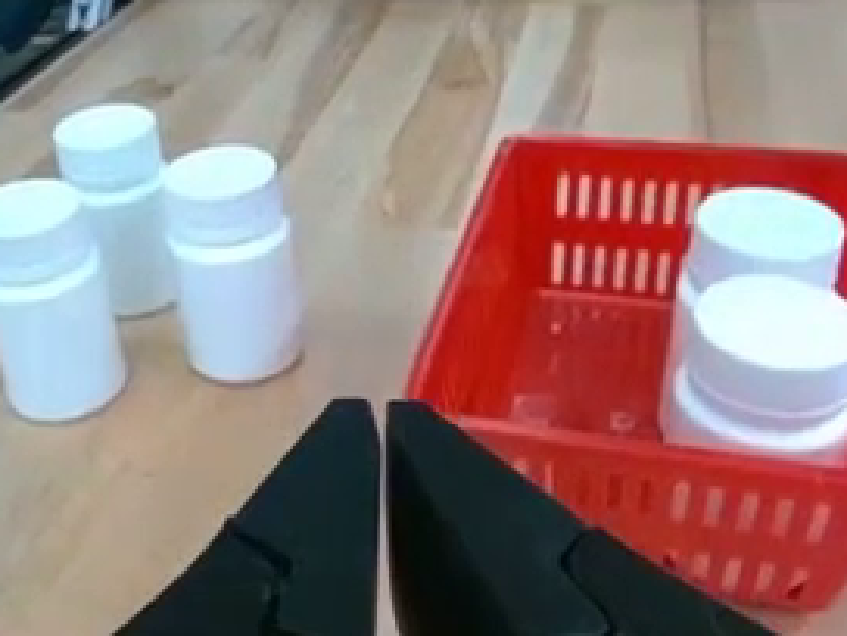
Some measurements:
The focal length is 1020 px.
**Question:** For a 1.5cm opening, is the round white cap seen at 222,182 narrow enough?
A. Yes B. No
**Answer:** B

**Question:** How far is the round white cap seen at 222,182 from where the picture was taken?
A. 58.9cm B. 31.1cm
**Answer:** B

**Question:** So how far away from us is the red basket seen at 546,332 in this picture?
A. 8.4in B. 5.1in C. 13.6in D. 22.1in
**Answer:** C

